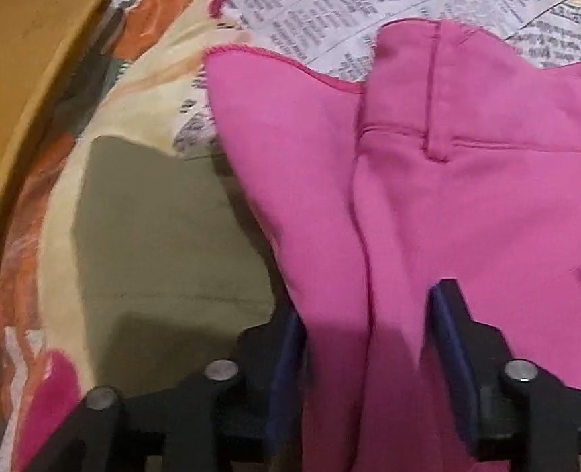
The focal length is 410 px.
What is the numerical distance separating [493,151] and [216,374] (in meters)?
0.111

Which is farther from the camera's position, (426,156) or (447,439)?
(426,156)

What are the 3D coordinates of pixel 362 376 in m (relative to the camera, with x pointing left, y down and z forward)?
(-0.018, 0.038, 0.104)

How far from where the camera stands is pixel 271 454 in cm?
7.1

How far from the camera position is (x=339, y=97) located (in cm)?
14.6

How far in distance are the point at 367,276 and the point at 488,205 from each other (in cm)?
4.8

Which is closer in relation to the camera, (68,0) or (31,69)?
(31,69)

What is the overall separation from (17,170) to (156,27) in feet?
0.782

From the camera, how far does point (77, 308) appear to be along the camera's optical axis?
0.123 metres

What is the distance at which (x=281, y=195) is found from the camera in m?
0.117

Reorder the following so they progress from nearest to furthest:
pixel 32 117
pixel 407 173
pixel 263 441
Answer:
1. pixel 263 441
2. pixel 407 173
3. pixel 32 117

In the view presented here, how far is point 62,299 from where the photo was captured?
128 millimetres

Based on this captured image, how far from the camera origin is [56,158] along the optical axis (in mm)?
268

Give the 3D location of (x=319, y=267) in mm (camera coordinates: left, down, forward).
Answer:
(-7, 8, 110)

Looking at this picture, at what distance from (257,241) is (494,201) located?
0.083 metres

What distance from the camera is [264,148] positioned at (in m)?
0.123

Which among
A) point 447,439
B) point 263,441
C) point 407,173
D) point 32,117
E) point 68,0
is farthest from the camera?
point 68,0

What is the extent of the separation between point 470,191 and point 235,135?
77 millimetres

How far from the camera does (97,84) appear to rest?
342mm

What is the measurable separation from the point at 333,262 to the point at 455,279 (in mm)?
35

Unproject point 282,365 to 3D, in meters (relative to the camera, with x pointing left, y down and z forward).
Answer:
(0.003, 0.028, 0.086)

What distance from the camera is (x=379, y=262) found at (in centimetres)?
11.3

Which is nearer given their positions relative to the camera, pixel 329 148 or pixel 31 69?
pixel 329 148
